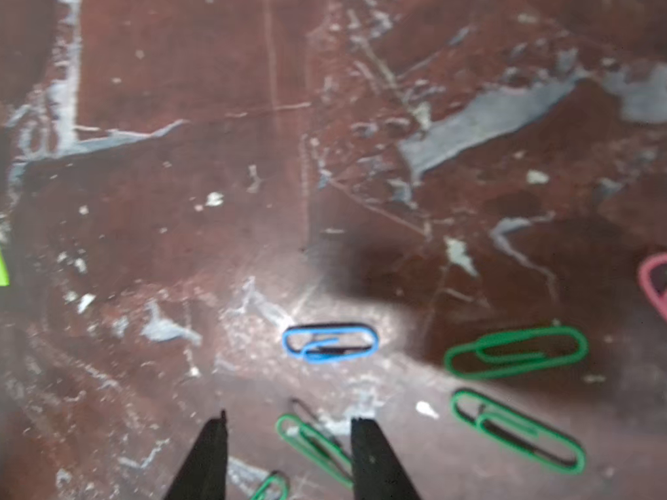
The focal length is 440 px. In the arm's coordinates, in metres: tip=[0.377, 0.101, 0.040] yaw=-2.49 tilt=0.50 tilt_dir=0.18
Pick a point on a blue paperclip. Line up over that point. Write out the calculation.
Blue paperclip: at (321, 351)
Spot straight below the gripper: (335, 366)
Offset right in the image: about -0.005 m
Offset up in the image: about 0.004 m
Image right, in the arm's axes = (cos(yaw), sin(yaw)) = (cos(-2.49), sin(-2.49)) = (-0.795, -0.606)
Image up, in the arm's axes = (-sin(yaw), cos(yaw)) = (0.606, -0.795)
Move = offset right * image right + offset up * image up = -0.005 * (-0.795, -0.606) + 0.004 * (0.606, -0.795) = (0.006, 0.000) m
Goal = tip + move = (0.377, 0.101) + (0.006, 0.000) = (0.383, 0.101) m
Length of the move = sqrt(0.006^2 + 0.000^2) = 0.006 m
Lined up before the move (within 0.02 m)? 0.006 < 0.02, so yes
